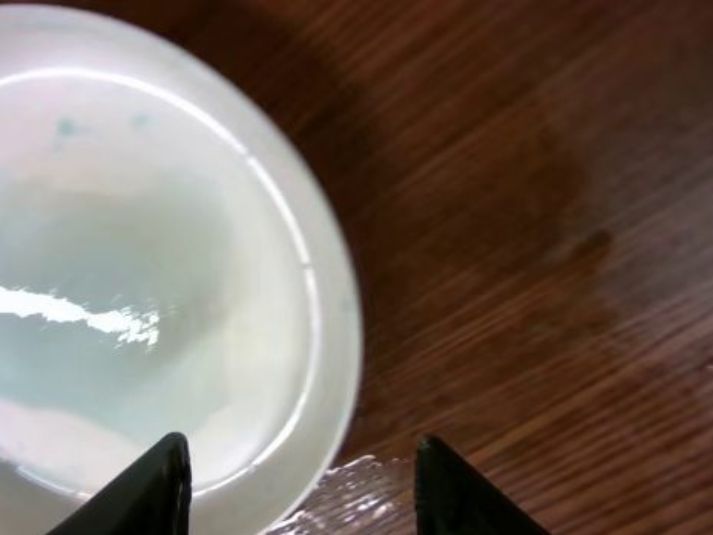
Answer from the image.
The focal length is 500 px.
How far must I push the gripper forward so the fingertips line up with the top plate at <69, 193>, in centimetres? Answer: around 8.5 centimetres
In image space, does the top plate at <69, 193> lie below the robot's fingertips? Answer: no
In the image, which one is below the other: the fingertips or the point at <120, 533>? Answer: the point at <120, 533>
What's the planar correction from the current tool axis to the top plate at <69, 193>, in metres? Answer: left by 0.076 metres, up by 0.028 metres
